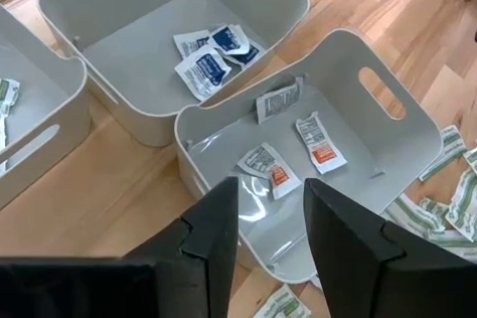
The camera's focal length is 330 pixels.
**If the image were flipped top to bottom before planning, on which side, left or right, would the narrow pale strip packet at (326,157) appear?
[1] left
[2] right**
[2]

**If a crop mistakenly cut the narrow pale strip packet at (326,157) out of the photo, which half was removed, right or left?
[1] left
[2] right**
[2]

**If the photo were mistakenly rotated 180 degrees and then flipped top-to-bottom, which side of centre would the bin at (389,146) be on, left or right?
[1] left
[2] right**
[1]

